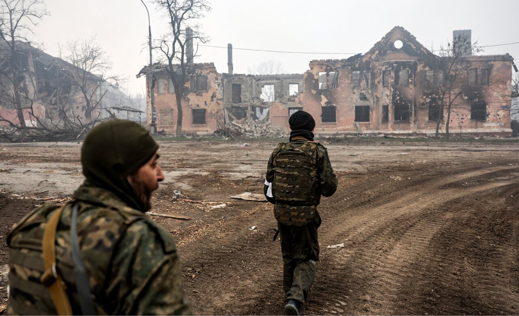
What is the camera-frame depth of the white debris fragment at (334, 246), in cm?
558.2
